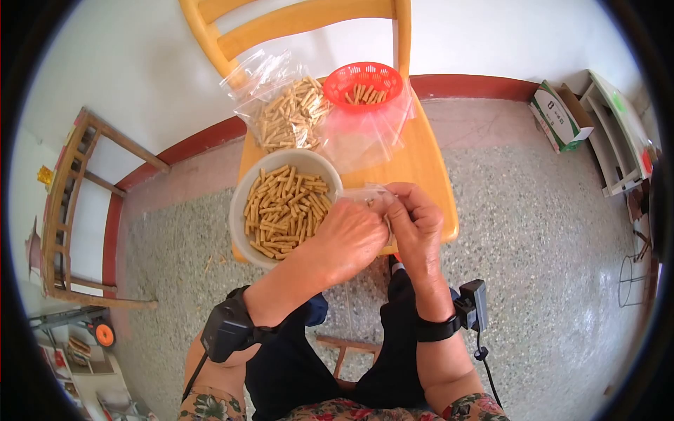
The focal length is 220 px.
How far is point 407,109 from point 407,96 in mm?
39

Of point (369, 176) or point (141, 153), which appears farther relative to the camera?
point (141, 153)

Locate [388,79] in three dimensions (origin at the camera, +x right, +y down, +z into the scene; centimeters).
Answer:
(10.9, -28.5, 40.7)

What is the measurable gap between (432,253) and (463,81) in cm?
98.6

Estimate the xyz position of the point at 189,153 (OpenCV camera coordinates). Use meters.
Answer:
(-0.869, -0.318, 1.013)

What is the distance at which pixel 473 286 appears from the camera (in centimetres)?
22.2

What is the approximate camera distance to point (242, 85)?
39.8cm

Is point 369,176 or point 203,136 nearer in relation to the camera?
point 369,176

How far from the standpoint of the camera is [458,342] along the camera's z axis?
0.678ft

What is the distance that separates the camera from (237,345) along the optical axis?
15.0cm

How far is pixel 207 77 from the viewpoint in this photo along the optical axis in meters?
0.701

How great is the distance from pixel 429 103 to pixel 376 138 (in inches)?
27.44

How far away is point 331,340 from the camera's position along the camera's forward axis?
640 millimetres

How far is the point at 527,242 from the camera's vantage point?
0.617 metres

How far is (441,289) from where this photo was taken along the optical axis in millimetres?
213

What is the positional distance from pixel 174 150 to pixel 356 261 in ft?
4.148

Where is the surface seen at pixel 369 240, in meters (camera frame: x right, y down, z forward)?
(0.030, 0.032, 0.212)

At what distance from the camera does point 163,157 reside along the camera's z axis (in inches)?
37.41

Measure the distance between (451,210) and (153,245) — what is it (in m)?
1.401

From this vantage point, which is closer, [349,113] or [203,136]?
[349,113]

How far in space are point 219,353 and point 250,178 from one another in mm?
284
